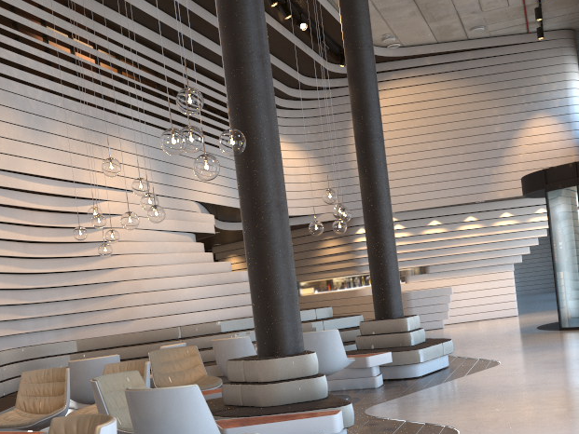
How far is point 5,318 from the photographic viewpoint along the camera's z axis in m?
9.48

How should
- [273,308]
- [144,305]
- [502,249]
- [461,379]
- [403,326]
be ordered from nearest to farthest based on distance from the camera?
1. [273,308]
2. [461,379]
3. [403,326]
4. [144,305]
5. [502,249]

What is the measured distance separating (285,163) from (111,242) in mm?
9160

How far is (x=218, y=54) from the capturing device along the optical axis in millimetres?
14573

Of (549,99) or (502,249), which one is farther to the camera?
(502,249)

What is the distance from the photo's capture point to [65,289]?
34.7 ft

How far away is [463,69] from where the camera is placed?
18.6m

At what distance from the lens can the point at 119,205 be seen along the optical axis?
443 inches

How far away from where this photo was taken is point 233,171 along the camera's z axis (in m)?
15.5

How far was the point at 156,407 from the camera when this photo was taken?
14.1ft

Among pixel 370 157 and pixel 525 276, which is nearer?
pixel 370 157

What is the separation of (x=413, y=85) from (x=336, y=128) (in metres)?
1.92

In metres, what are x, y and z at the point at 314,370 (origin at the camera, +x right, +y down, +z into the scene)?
(0.19, 1.17, 6.19)

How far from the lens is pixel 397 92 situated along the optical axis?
18.7 meters

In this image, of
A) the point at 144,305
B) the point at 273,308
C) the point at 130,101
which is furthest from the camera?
the point at 130,101

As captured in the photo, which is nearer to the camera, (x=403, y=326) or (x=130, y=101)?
(x=403, y=326)

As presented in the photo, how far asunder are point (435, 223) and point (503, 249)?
2.07 meters

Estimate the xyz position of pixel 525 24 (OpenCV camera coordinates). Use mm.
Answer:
(4875, -3933, 17855)

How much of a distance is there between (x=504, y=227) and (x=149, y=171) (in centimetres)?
1015

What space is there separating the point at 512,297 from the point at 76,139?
1262 centimetres

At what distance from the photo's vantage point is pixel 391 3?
50.6 feet

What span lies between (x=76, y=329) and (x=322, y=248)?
32.4ft

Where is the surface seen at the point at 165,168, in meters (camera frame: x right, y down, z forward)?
(-1.91, -0.74, 12.77)
